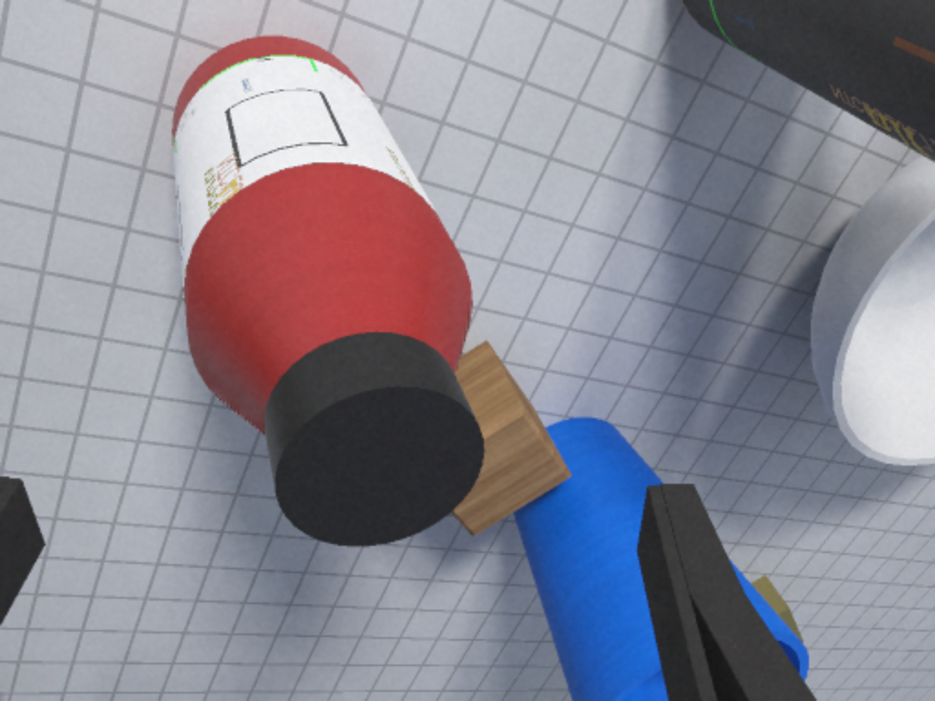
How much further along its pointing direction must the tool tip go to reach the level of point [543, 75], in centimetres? 14 centimetres
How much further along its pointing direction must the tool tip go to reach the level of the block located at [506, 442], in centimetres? 11 centimetres
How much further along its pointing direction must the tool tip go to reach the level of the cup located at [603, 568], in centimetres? 9 centimetres
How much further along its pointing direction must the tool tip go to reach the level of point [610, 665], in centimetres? 6 centimetres
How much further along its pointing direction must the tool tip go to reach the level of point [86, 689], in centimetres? 11 centimetres
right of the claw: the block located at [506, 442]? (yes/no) yes
